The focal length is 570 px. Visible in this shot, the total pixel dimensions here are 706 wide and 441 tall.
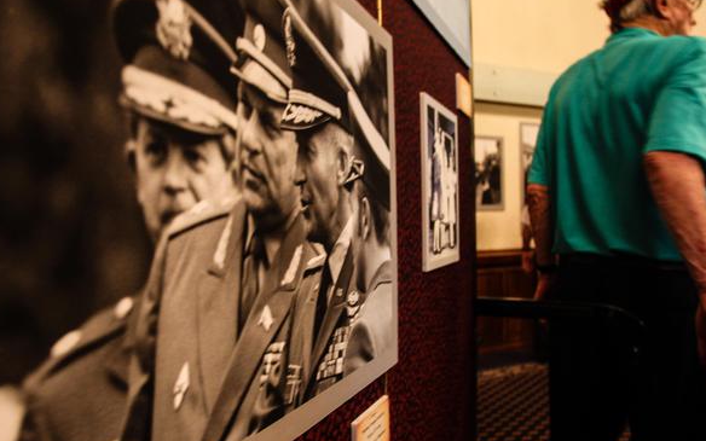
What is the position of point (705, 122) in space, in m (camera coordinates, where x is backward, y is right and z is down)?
(-1.24, 0.72, -0.20)

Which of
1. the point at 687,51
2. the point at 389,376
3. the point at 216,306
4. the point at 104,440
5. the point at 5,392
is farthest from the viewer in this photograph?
the point at 687,51

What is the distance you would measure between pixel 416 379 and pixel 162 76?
0.83m

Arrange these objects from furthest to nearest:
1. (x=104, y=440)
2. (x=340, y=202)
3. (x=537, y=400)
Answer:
(x=537, y=400)
(x=340, y=202)
(x=104, y=440)

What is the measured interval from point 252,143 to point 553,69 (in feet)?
16.4

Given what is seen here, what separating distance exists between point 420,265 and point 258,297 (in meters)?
0.59

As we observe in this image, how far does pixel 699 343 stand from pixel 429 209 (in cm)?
66

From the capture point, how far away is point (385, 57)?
2.73 feet

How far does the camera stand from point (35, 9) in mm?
289

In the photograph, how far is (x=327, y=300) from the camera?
64 cm

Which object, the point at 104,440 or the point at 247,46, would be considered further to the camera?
the point at 247,46

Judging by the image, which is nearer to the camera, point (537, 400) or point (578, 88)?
point (578, 88)

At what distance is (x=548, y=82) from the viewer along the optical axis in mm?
4931

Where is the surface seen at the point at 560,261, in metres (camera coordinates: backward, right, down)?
(-1.48, 0.52, 0.10)

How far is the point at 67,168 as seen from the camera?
1.01 feet

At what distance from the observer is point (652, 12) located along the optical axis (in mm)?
1505

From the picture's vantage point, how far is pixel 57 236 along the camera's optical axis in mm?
301

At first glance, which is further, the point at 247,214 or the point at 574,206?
the point at 574,206

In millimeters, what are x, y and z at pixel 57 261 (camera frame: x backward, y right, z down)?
(-301, -161, 22)

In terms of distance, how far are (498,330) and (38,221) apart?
4599 mm

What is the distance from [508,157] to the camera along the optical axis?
4.82 metres

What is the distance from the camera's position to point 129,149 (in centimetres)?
35

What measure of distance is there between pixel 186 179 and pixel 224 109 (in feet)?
0.26
